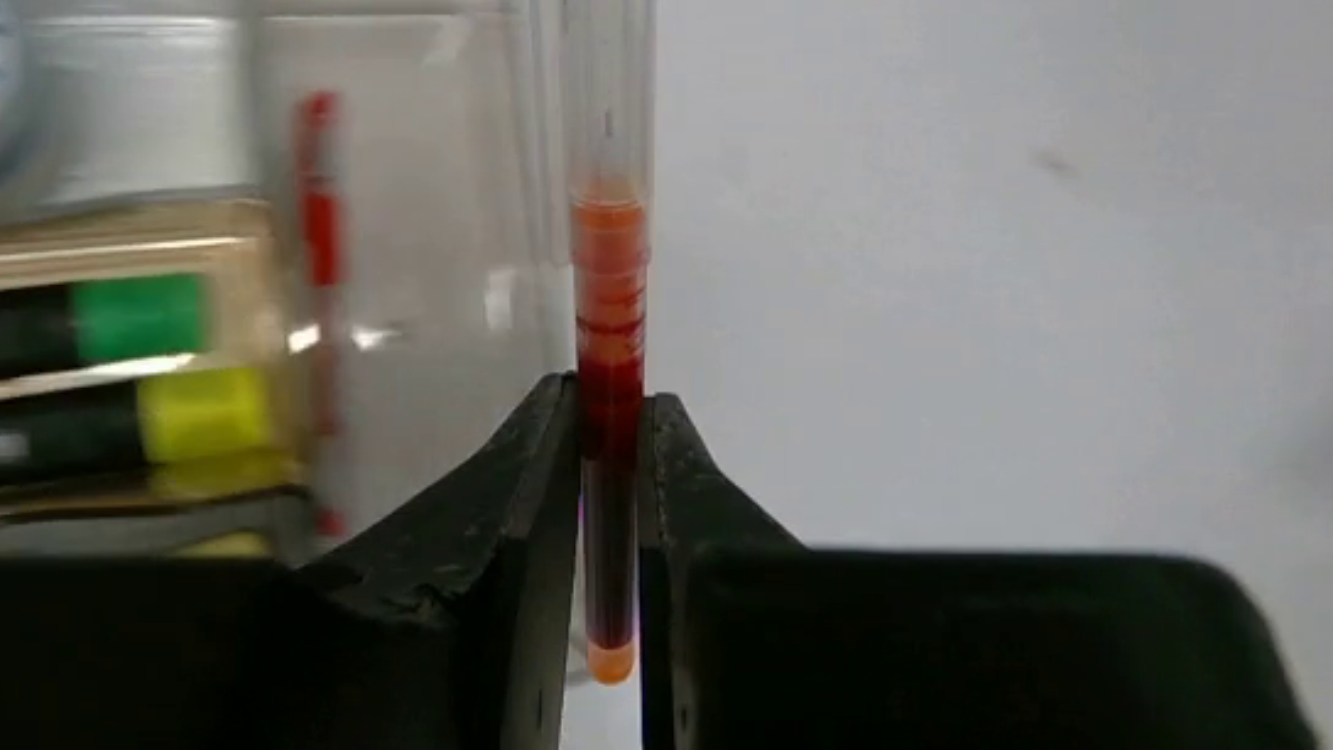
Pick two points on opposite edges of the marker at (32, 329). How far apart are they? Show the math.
True size ≈ 2.4 cm
Edge pixels: (28, 287), (37, 370)
Size in the image = √((37 − 28)² + (370 − 287)²) = 83 px
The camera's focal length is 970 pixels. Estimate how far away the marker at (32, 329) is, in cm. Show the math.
Depth = focal length × true size / size in the image = 970 × 2.4 / 83 = 28.0 cm
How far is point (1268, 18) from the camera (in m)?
0.51
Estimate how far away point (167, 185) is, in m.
0.30
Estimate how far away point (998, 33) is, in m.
0.44
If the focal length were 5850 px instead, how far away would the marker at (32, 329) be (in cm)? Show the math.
Depth = focal length × true size / size in the image = 5850 × 2.4 / 83 = 169.2 cm
